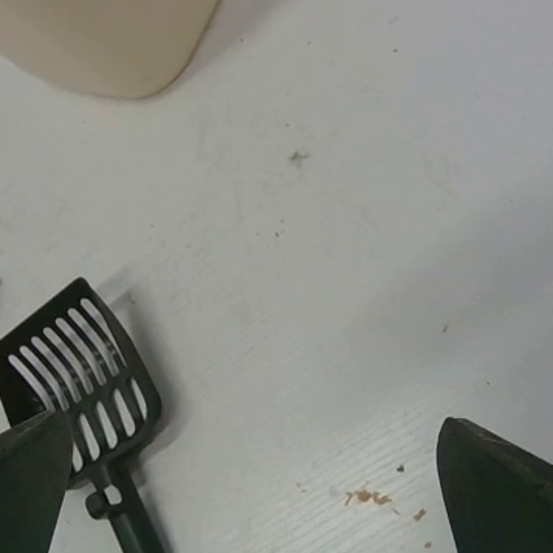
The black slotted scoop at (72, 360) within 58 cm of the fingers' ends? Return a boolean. true
